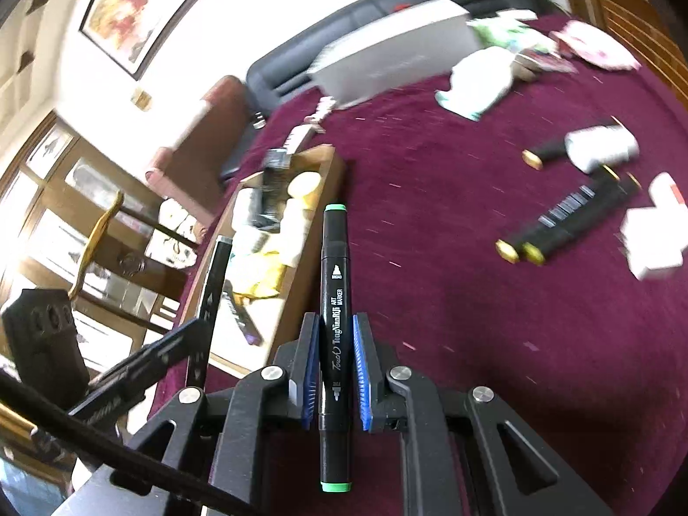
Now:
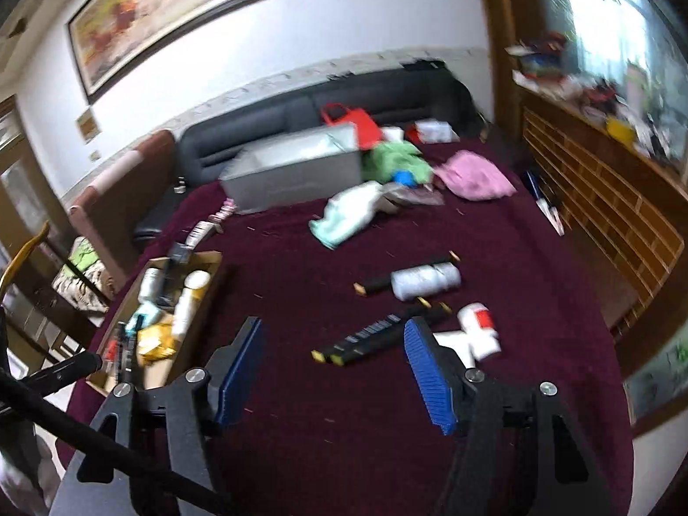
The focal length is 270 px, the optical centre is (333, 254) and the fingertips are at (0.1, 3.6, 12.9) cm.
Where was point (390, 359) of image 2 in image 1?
[597, 248]
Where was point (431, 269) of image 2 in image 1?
[606, 130]
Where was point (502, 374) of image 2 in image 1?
out of view
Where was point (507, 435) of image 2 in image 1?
out of view
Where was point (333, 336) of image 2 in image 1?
[516, 223]
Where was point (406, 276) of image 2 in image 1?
[584, 137]
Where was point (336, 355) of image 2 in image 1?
[531, 245]
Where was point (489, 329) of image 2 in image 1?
[684, 205]
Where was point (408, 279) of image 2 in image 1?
[588, 141]
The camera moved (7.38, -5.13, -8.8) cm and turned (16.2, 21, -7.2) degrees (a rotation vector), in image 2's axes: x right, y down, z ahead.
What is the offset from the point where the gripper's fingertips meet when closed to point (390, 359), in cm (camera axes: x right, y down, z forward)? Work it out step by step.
Match in image 1: (597, 248)
Lens distortion: too large to triangulate
Depth: about 27.7 cm
Right of the camera: about 6.3 cm
Down from the camera: about 11.5 cm
From the fingertips = (right, down, depth) - fingertips = (6.3, 11.5, 27.7) - (0.1, 3.6, 12.9) = (6.2, 7.9, 14.8) cm
Would the fingertips close on that exact spot? no
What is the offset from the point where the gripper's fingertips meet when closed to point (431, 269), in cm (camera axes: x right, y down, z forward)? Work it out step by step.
Match in image 1: (606, 130)
Lens distortion: too large to triangulate
Depth: about 31.6 cm
Right of the camera: about 11.9 cm
Down from the camera: about 1.8 cm
From the fingertips = (right, down, depth) - fingertips = (11.9, 1.8, 31.6) - (0.1, 3.6, 12.9) = (11.8, -1.8, 18.7) cm
Would the fingertips close on that exact spot? no
